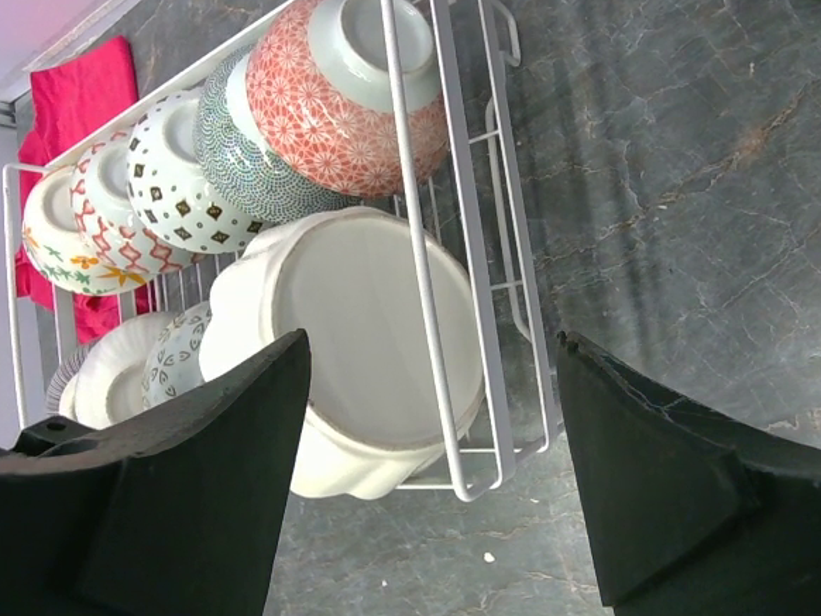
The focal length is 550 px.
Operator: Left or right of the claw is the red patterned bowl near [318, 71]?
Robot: Confirmed: left.
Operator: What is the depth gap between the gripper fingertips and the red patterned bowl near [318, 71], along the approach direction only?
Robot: Roughly 15.3 centimetres ahead of the tips.
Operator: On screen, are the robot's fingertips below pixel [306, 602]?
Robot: No.
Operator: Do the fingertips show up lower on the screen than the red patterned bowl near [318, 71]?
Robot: Yes.
